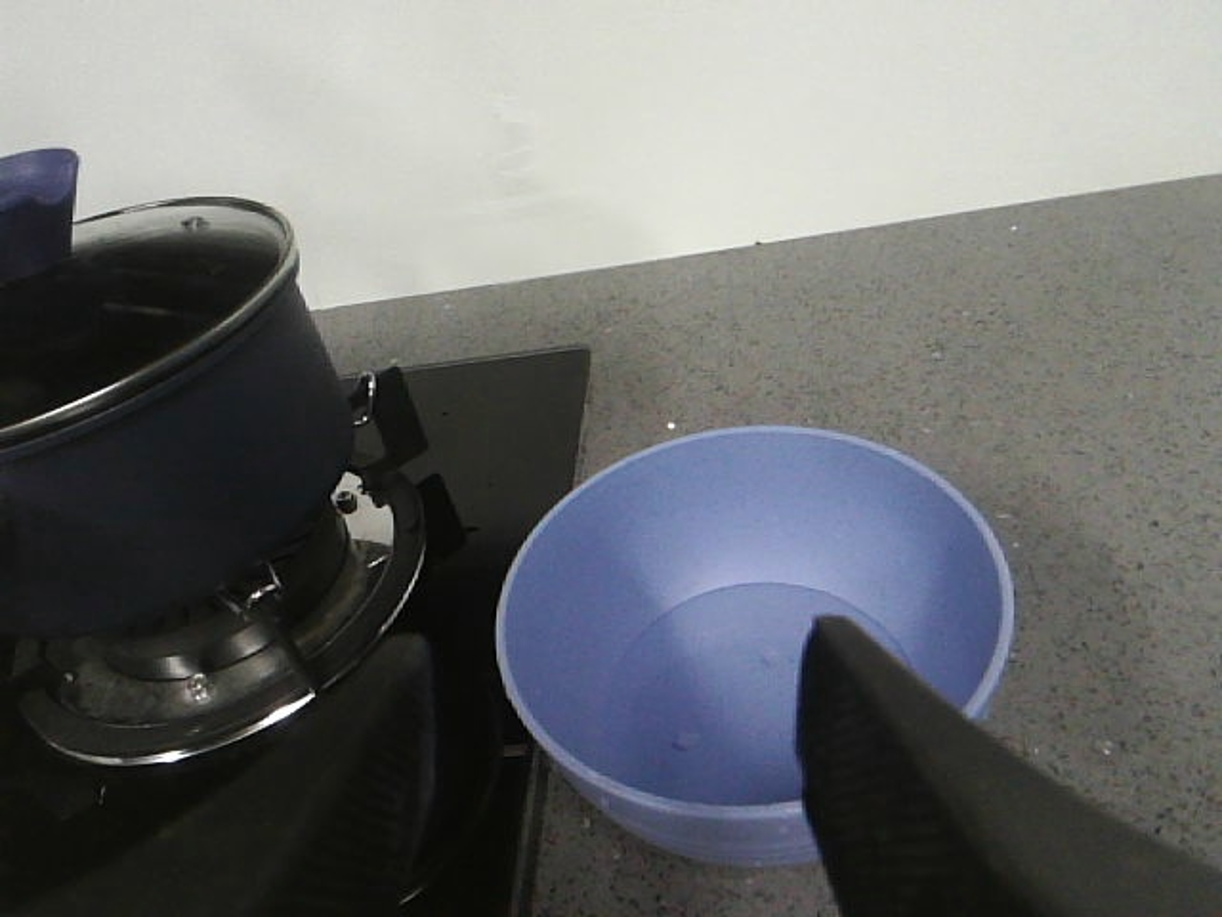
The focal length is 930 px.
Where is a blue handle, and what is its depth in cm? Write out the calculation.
Position in the image: (41, 176)
Opposite edges: (39, 149), (39, 270)
Apparent size = 270 - 149 = 121 px
Actual size ≈ 4.2 cm
Depth = focal length × actual size / apparent size = 930 × 4.2 / 121 = 32.3 cm
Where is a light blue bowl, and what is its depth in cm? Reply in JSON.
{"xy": [663, 597], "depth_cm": 35.3}
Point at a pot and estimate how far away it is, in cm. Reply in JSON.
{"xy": [176, 415], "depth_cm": 28.7}
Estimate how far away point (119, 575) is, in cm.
29.9
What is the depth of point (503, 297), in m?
0.611
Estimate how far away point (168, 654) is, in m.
0.363
